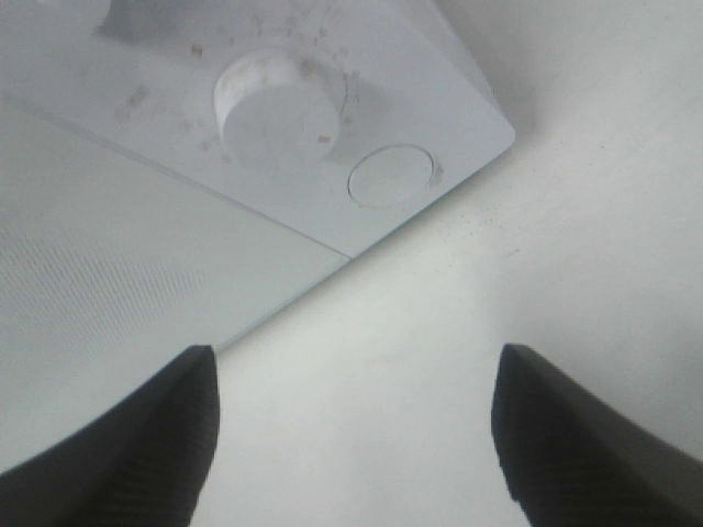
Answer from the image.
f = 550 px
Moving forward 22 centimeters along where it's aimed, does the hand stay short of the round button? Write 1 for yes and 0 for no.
0
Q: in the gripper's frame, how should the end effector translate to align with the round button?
1.8 centimeters to the right and 1.9 centimeters up
